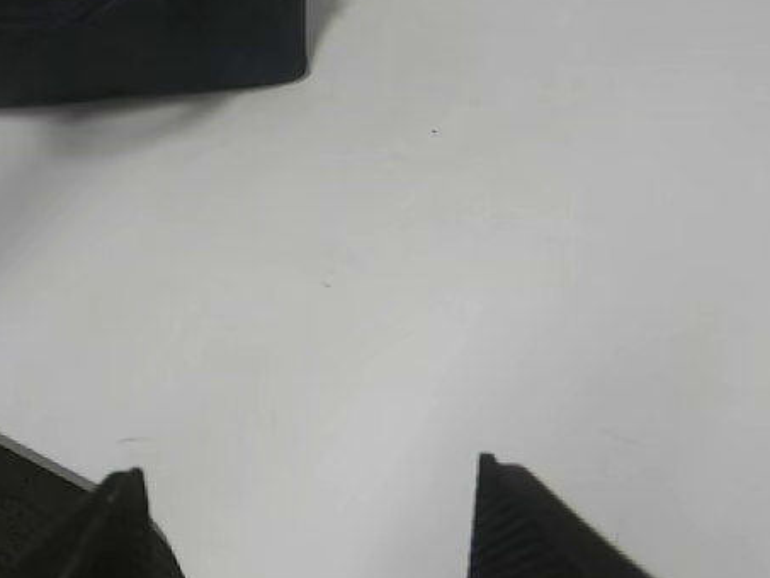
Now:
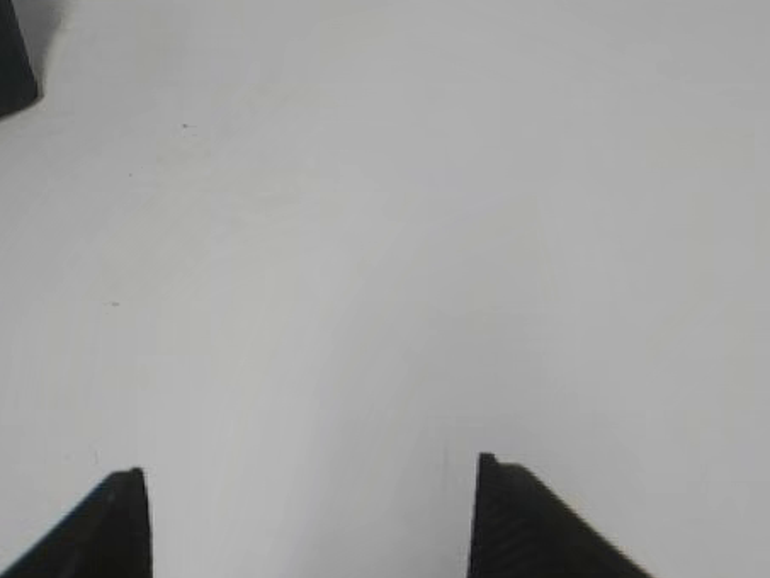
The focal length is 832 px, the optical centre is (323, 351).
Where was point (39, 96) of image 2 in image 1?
[306, 73]
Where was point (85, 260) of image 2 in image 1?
[308, 235]
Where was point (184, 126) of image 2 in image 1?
[432, 130]
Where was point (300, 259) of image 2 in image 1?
[512, 285]
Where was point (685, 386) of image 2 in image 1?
out of view
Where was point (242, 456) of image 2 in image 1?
[407, 459]
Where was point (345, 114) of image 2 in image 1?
[596, 153]
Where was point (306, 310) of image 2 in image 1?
[506, 336]
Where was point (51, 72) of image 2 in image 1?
[321, 52]
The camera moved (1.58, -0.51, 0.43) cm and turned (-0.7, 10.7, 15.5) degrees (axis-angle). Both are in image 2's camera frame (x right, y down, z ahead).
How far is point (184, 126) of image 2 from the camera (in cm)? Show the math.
Same point in image 1: (432, 130)
Lens distortion: small
Without the rotation = (432, 130) rotated by (0.7, -10.7, -15.5) degrees = (213, 119)
Disparity in x = 213 - 184 = 29 px
Pixels from centre = 213 - 323 = -110 px
Depth = (focal length * move right - pixels from centre * move ahead) / disparity = (832 * 1.58 - (-110) * 0.43) / 29 = (1314.56 - (-47.3)) / 29 = 1361.86 / 29 = 47.0 cm
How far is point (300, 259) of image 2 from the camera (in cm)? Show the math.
Same point in image 1: (512, 285)
Lens distortion: small
Without the rotation = (512, 285) rotated by (0.7, -10.7, -15.5) degrees = (330, 250)
Disparity in x = 330 - 300 = 30 px
Pixels from centre = 330 - 323 = 7 px
Depth = (focal length * move right - pixels from centre * move ahead) / disparity = (832 * 1.58 - 7 * 0.43) / 30 = (1314.56 - 3.01) / 30 = 1311.55 / 30 = 43.7 cm
